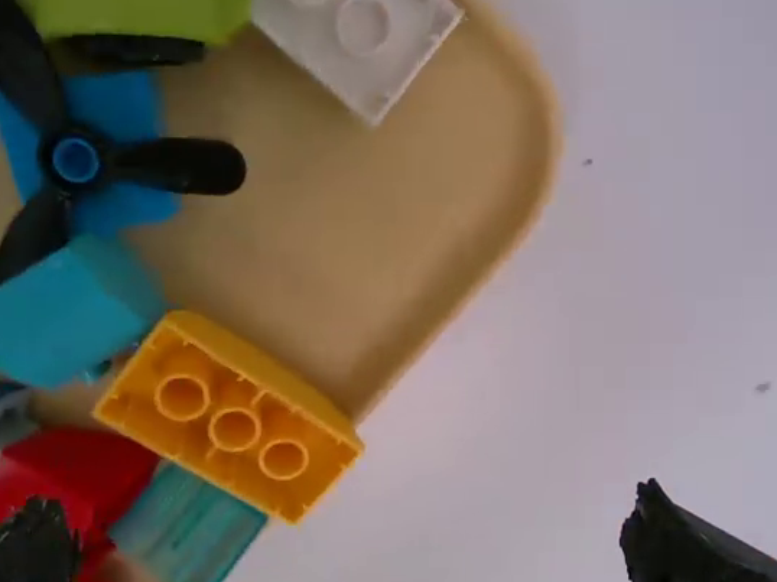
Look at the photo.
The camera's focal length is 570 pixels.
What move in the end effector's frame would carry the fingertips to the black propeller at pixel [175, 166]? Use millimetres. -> left by 35mm; up by 51mm; forward by 52mm
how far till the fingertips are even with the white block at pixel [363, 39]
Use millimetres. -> approx. 76mm
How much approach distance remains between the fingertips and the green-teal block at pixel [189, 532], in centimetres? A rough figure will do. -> approx. 5cm
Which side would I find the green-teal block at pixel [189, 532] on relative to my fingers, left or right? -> left
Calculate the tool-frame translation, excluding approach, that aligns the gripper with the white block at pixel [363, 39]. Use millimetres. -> right by 5mm; up by 75mm
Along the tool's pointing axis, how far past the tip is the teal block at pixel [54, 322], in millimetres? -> approx. 42mm
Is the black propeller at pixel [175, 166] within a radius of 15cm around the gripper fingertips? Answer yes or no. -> yes
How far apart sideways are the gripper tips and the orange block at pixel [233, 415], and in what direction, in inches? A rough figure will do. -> left by 1in
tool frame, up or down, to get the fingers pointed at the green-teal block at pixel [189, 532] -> down
